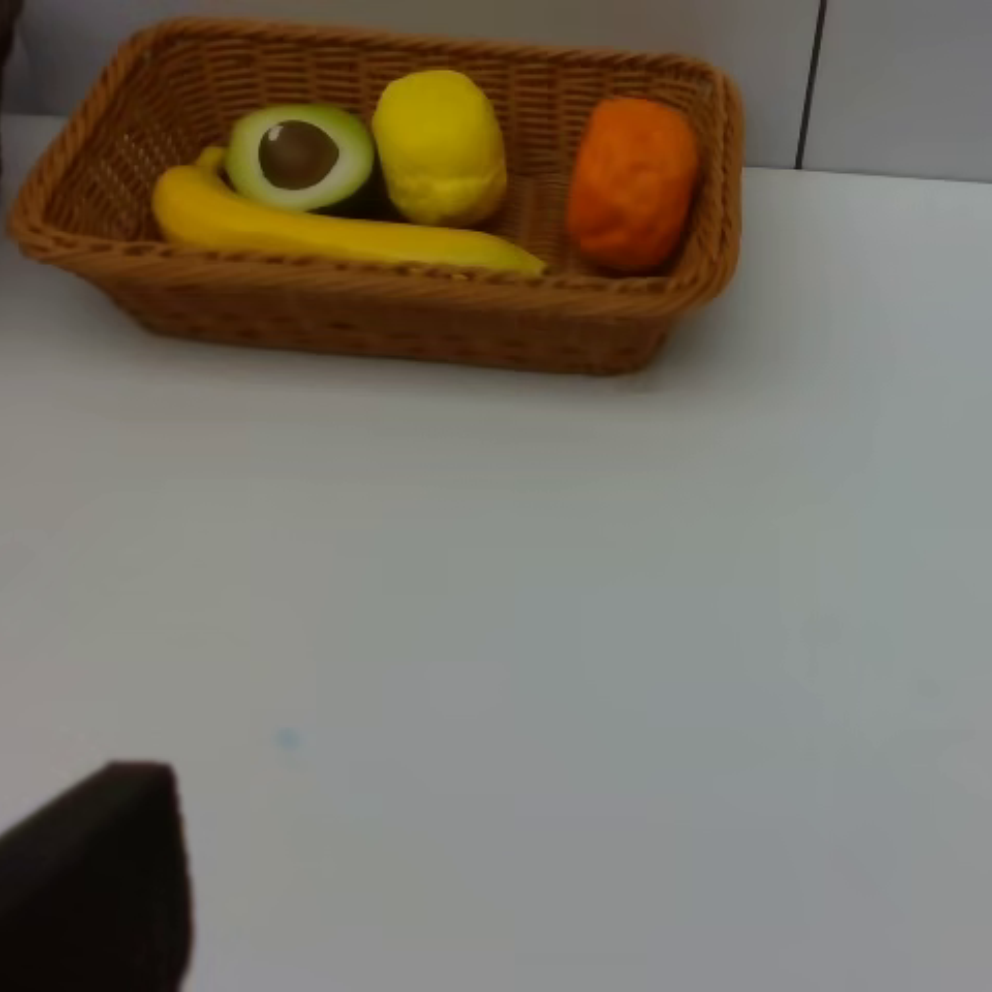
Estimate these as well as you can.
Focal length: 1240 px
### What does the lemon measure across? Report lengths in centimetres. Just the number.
5.5

